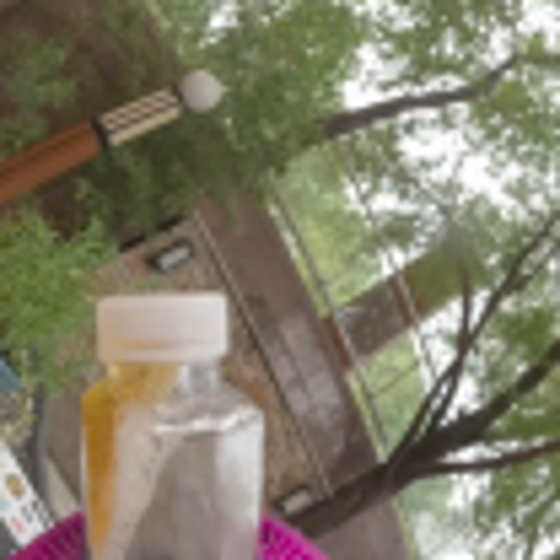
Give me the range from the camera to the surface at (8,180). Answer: 2.14 m
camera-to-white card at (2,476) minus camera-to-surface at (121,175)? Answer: -2.13 m
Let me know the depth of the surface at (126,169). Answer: 2.65 m
